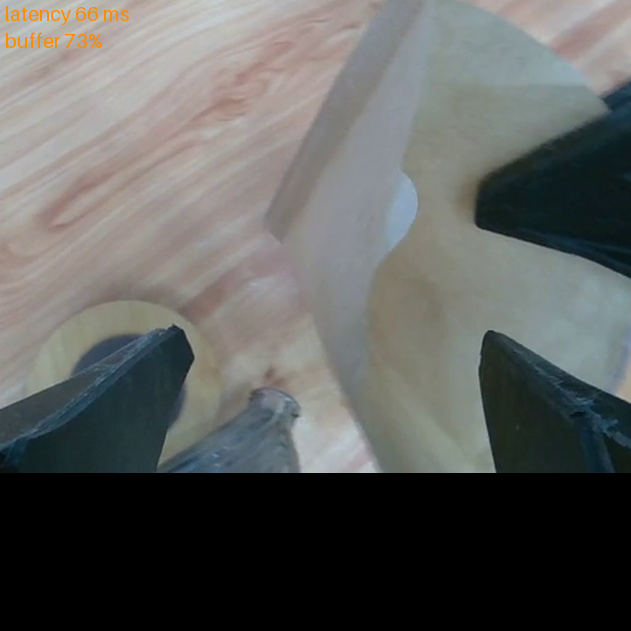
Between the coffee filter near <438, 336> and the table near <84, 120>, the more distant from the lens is the table.
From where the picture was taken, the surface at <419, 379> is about 5.4 in away.
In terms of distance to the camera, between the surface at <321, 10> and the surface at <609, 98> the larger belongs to the surface at <321, 10>.
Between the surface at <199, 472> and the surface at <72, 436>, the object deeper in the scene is the surface at <199, 472>.
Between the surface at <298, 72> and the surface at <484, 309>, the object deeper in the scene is the surface at <298, 72>.
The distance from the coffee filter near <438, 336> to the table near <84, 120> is 11.9 in.
